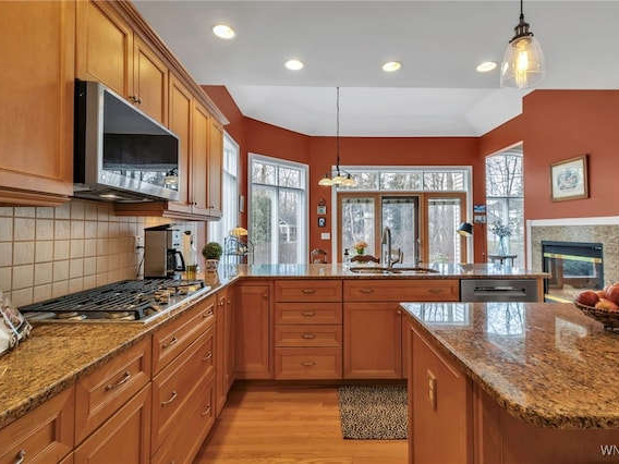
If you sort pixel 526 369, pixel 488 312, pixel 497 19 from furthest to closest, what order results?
pixel 497 19, pixel 488 312, pixel 526 369

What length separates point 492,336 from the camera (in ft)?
3.51

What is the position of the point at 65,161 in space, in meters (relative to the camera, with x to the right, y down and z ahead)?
(-0.91, -0.26, 1.19)

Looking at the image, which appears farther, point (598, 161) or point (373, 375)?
point (598, 161)

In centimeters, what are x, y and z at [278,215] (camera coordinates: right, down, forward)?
(-56, -31, 573)

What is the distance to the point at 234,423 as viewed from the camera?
2135 mm

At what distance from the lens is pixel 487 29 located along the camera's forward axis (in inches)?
83.1

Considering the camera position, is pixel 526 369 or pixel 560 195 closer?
pixel 526 369

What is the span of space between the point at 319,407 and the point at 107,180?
2026 millimetres

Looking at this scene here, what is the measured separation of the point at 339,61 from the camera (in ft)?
8.40

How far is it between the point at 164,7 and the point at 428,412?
8.49ft

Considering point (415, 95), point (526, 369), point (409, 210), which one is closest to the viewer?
point (526, 369)

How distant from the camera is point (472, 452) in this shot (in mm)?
852

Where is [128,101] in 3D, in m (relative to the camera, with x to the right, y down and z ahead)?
(-0.88, -0.63, 1.55)

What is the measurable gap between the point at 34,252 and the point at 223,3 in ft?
5.61

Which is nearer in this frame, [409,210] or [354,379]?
[354,379]

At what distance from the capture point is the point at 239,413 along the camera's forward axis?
88.6 inches

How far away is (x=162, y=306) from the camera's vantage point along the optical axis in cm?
143

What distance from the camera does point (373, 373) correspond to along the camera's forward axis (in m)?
2.51

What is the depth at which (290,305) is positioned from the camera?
255cm

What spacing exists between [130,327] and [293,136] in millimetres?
5239

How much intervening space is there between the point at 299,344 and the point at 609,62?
3.56 m

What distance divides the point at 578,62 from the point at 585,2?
909 mm
